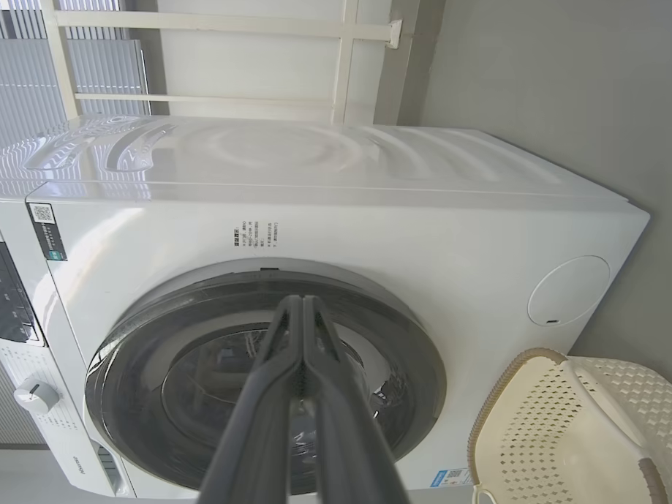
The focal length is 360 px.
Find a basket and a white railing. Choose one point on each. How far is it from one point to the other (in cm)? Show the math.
Basket: at (569, 448), depth ≈ 49.9 cm
White railing: at (341, 30), depth ≈ 89.4 cm
Offset in the image plane ≈ 87.7 cm
Depth offset = 89.4 − 49.9 = 39.5 cm
Distance = √(offset in the image plane² + depth offset²) = √(87.7² + 39.5²) = 96.2 cm
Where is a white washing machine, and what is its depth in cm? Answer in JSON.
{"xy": [134, 231], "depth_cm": 35.5}
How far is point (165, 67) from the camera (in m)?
0.967
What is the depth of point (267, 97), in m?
1.020
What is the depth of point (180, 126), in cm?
57.6
